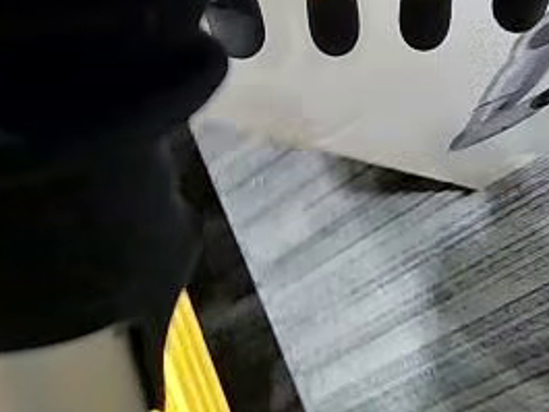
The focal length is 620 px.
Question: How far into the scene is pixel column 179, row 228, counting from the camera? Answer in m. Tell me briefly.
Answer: Measured from the camera, pixel column 179, row 228 is 0.07 m away.

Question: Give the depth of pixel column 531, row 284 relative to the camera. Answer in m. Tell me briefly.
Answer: From where the picture was taken, pixel column 531, row 284 is about 0.55 m away.

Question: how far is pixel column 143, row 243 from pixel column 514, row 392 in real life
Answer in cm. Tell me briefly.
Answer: The 3D distance between pixel column 514, row 392 and pixel column 143, row 243 comes to 57 cm.

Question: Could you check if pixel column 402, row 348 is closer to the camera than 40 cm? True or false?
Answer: False.

